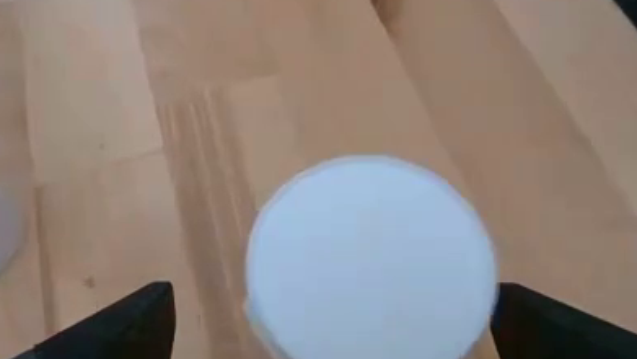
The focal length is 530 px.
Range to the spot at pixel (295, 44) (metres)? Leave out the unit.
0.209
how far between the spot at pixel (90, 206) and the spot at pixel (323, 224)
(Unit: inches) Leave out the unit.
4.2
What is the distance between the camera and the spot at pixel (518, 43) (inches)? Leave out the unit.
8.2
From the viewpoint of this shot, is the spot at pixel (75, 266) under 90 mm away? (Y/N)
N
